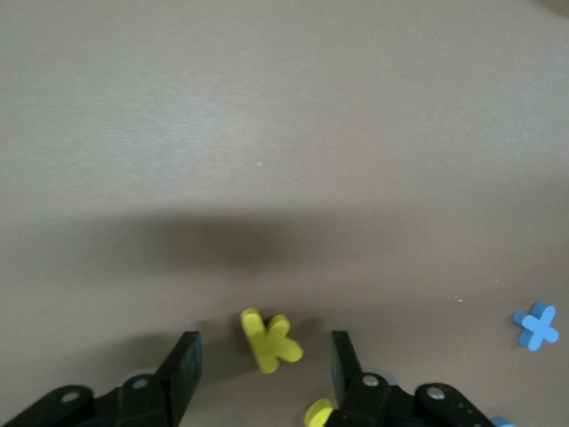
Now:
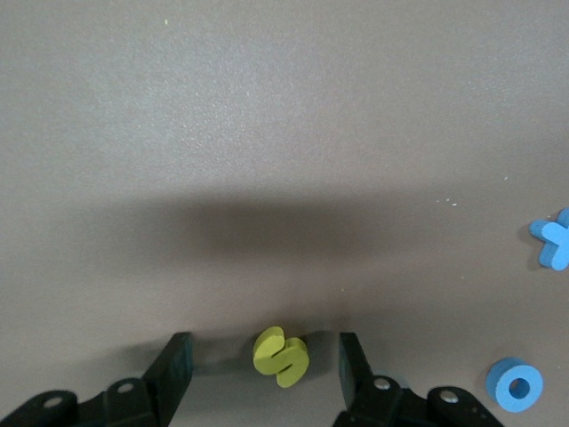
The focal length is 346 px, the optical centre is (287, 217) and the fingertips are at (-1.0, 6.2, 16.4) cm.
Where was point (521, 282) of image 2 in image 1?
[505, 358]
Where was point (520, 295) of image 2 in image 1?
[505, 368]
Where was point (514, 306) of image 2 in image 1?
[500, 376]
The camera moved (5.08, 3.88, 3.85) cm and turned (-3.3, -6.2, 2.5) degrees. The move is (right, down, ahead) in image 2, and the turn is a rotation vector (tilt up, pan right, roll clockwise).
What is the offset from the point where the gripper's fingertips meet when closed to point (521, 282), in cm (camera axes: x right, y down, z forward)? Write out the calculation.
In image 1: (505, 358)
Lens distortion: small
Without the rotation = (505, 358) rotated by (3.3, 6.2, -2.5) degrees = (562, 334)
Parallax in y = 334 - 282 = 52 px
Pixels from centre = 334 - 217 = 117 px
Depth = (focal length · move down - pixels from centre · move ahead) / parallax = (346 · 3.88 - 117 · 3.85) / 52 = (1342.48 - 450.45) / 52 = 892.03 / 52 = 17.2 cm
Right of the camera ≈ 11.8 cm
Down from the camera ≈ 3.3 cm
From the fingertips = (right, down, depth) - fingertips = (11.8, 3.3, 17.2) - (-1.0, 6.2, 16.4) = (12.8, -2.9, 0.8) cm
Would closing now pinch that exact spot? no
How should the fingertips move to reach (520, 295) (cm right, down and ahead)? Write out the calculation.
In image 1: (505, 368)
Lens distortion: small
Without the rotation = (505, 368) rotated by (3.3, 6.2, -2.5) degrees = (562, 345)
Parallax in y = 345 - 295 = 50 px
Pixels from centre = 345 - 217 = 128 px
Depth = (focal length · move down - pixels from centre · move ahead) / parallax = (346 · 3.88 - 128 · 3.85) / 50 = (1342.48 - 492.8) / 50 = 849.68 / 50 = 17.0 cm
Right of the camera ≈ 11.6 cm
Down from the camera ≈ 3.9 cm
From the fingertips = (right, down, depth) - fingertips = (11.6, 3.9, 17.0) - (-1.0, 6.2, 16.4) = (12.6, -2.3, 0.6) cm
Would closing now pinch that exact spot? no
